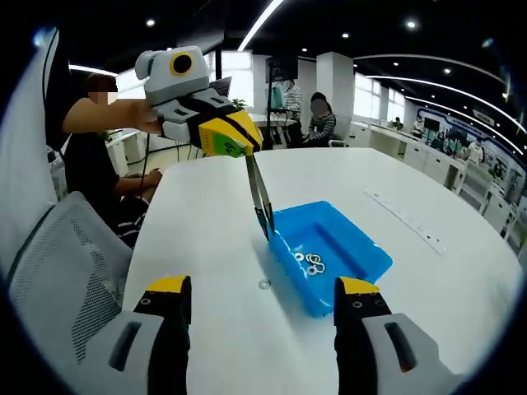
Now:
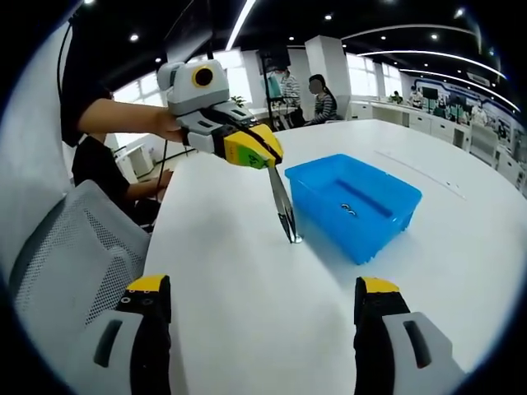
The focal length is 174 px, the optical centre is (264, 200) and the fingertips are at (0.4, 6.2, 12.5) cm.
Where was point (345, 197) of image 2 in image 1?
[319, 246]
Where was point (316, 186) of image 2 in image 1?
[292, 233]
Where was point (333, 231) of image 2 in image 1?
[298, 286]
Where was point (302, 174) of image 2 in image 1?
[281, 221]
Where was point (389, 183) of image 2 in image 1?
[364, 244]
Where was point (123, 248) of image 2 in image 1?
[106, 262]
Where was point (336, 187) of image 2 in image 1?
[313, 233]
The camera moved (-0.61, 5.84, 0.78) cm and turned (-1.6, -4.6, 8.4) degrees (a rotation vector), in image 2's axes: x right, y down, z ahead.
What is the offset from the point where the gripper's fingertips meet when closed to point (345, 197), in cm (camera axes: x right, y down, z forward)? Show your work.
In image 1: (319, 246)
Lens distortion: too large to triangulate
Estimated depth ~ 25.7 cm
Right of the camera ~ 12.9 cm
Down from the camera ~ -0.6 cm
Offset = (right, down, depth) - fingertips = (12.9, -0.6, 25.7) - (0.4, 6.2, 12.5) = (12.5, -6.8, 13.2) cm
Would closing now pinch that exact spot? no
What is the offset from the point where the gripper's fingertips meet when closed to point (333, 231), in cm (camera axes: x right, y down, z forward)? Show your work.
In image 1: (298, 286)
Lens distortion: too large to triangulate
Estimated depth ~ 18.6 cm
Right of the camera ~ 7.9 cm
Down from the camera ~ 3.5 cm
Offset = (right, down, depth) - fingertips = (7.9, 3.5, 18.6) - (0.4, 6.2, 12.5) = (7.5, -2.7, 6.1) cm
Would closing now pinch that exact spot? no
